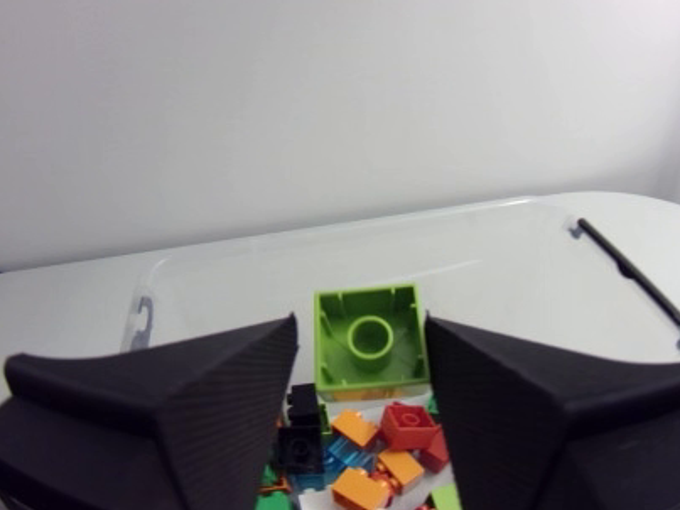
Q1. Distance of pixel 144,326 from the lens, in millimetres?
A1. 182 mm, roughly.

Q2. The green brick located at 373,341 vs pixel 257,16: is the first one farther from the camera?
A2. no

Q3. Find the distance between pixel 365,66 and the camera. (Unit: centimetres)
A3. Close to 43.1 cm.

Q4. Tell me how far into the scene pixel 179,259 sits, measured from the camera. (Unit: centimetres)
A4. Approximately 21.1 cm.

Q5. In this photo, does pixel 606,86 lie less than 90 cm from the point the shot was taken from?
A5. yes

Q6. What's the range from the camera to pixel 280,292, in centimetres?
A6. Roughly 23.9 cm.

